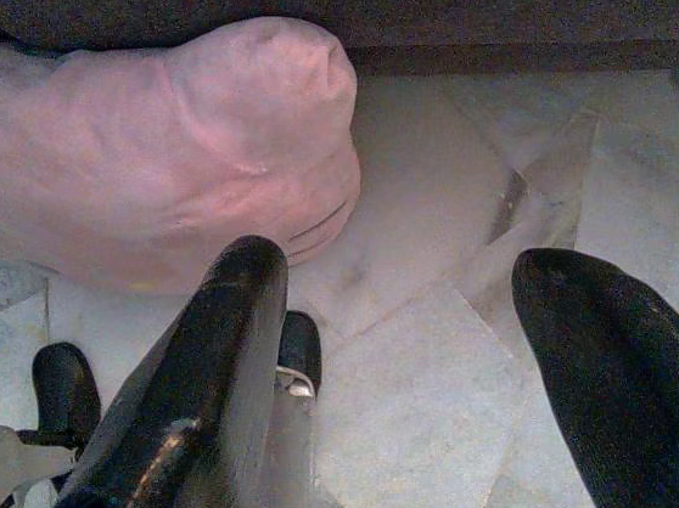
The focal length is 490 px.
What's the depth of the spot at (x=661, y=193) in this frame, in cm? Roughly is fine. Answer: around 66 cm
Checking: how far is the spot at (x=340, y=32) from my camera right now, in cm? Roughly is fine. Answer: around 36 cm
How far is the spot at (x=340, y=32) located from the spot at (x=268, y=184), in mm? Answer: around 127 mm
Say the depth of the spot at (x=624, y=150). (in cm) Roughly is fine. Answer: around 66 cm
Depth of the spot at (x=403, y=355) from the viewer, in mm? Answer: around 621 mm
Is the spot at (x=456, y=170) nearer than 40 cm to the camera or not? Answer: nope
